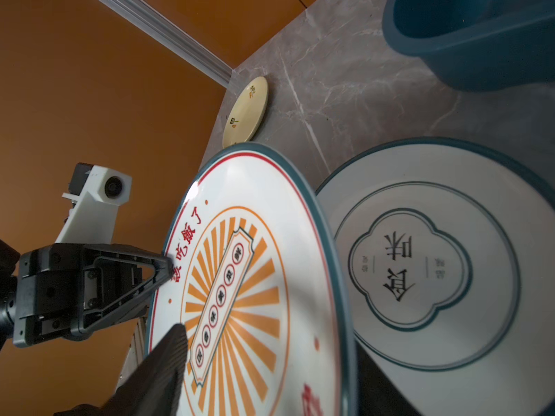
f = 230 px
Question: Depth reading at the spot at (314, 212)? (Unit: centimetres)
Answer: 7.7 centimeters.

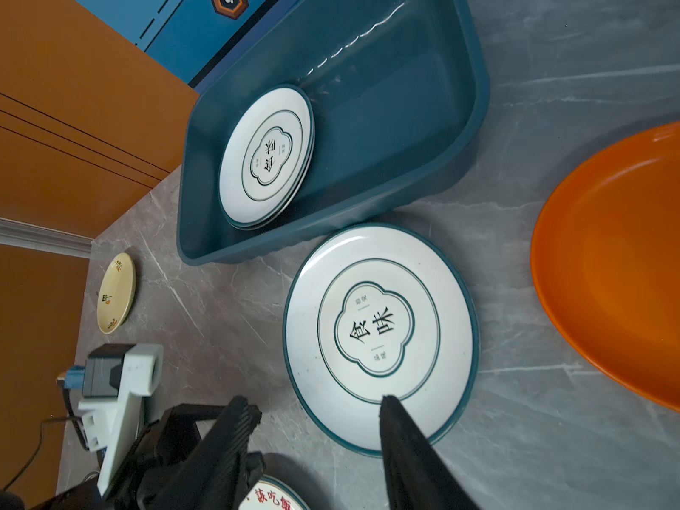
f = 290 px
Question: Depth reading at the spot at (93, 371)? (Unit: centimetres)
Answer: 19.0 centimeters.

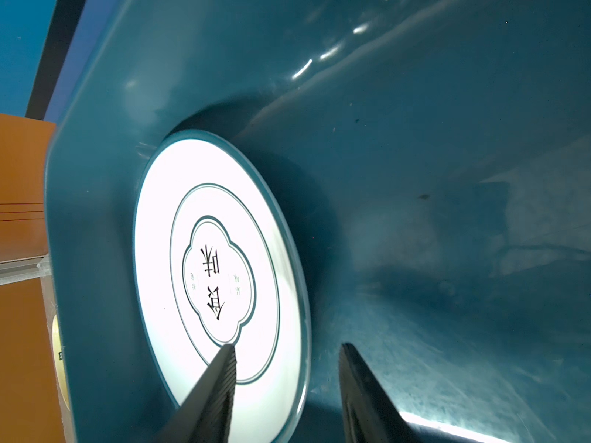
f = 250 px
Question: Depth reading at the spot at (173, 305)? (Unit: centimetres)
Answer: 19.2 centimeters.

